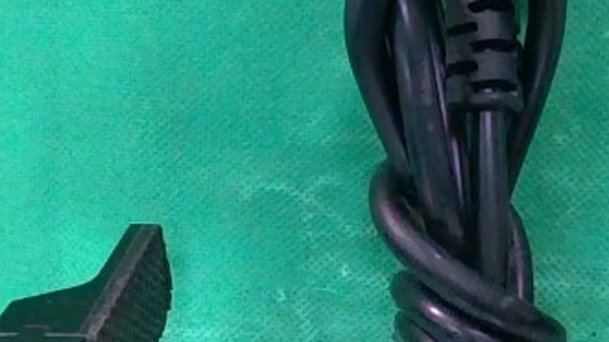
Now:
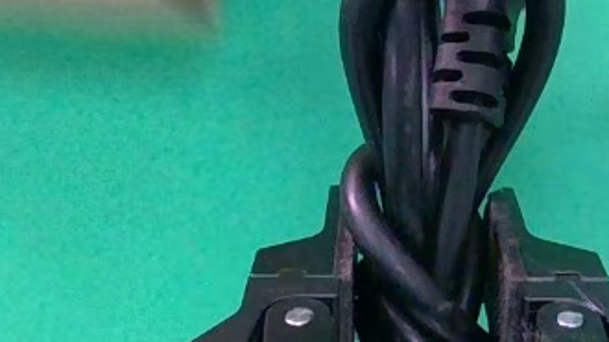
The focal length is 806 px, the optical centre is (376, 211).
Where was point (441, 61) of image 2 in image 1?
moved
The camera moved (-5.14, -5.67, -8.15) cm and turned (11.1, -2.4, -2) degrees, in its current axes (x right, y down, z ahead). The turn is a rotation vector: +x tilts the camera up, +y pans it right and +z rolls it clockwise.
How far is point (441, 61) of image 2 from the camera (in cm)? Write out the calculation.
In image 1: it moved, so can't triangulate
Depth by eye ≈ 13.1 cm
